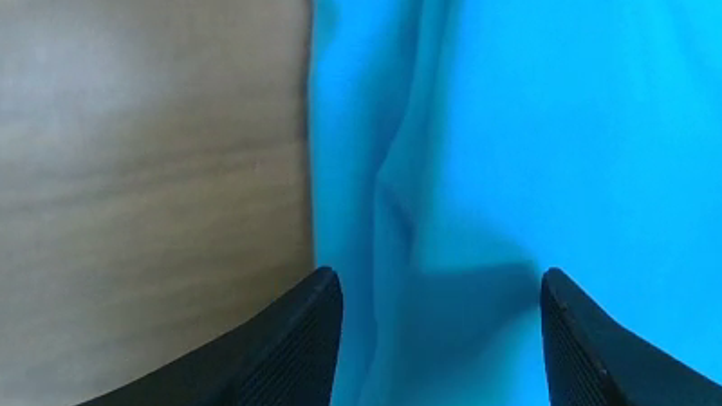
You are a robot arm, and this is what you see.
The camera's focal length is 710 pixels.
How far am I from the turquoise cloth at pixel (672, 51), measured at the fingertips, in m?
Roughly 0.081 m.
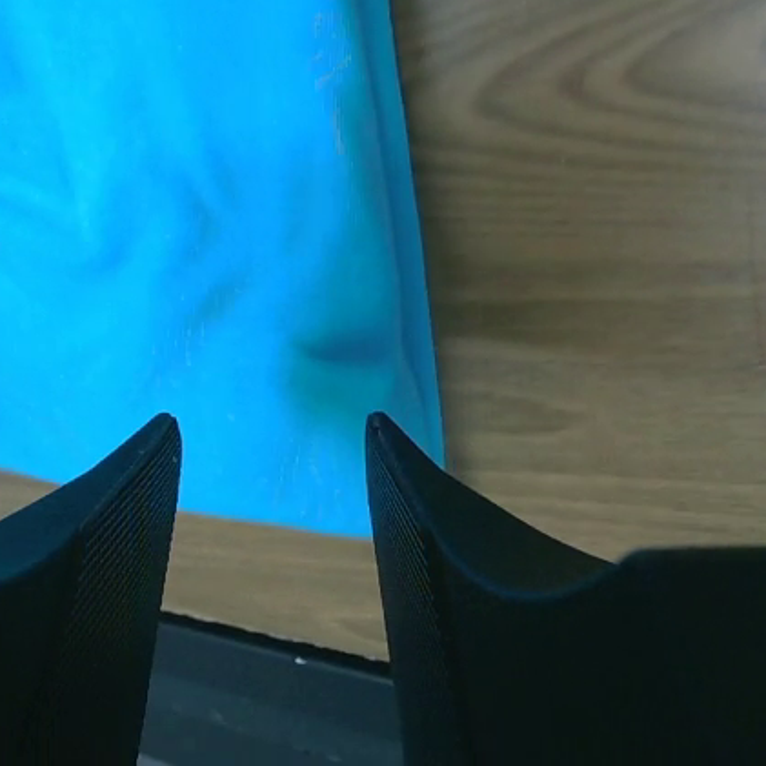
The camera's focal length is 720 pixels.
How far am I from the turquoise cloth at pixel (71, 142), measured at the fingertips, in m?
Roughly 0.083 m.
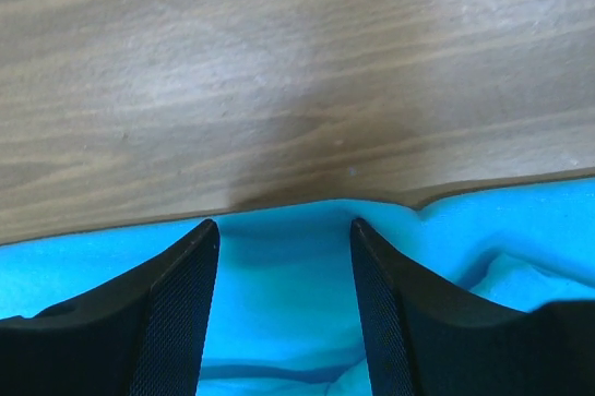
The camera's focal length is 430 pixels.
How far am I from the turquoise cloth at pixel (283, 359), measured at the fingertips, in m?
Roughly 0.058 m.
